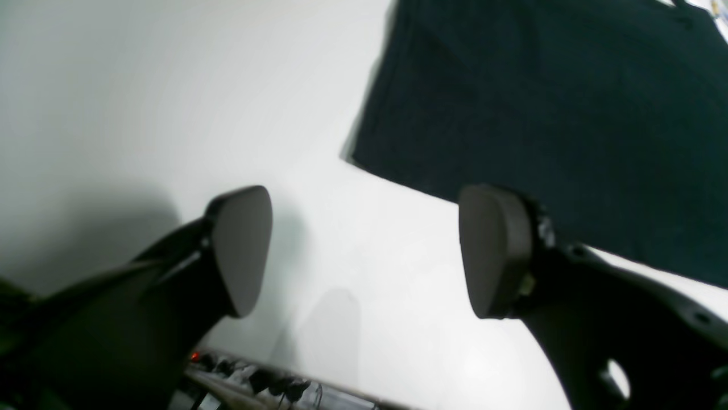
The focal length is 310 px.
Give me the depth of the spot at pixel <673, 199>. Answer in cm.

28.4

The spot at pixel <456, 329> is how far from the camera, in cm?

21.2

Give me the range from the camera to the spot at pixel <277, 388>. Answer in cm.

17.7

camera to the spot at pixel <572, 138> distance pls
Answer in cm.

28.4

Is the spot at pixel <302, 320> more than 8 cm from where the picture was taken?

Yes

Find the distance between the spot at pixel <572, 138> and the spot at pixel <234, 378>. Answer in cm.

32.8

